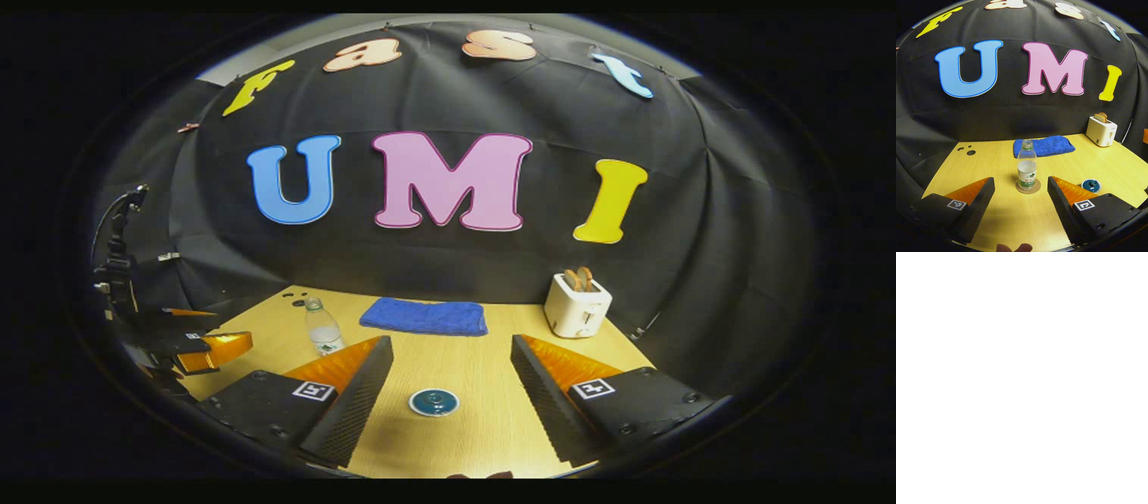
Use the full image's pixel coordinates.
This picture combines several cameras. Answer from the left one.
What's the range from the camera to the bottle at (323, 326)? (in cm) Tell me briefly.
Roughly 33.0 centimetres.
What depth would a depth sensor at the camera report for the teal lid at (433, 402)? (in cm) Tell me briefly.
Around 34.1 centimetres.
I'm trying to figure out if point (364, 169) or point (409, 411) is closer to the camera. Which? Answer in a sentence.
I'd say point (409, 411).
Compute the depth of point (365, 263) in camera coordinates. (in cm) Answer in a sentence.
The camera is 66.8 centimetres from point (365, 263).
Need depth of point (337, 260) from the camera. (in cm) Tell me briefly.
66.5 centimetres or so.
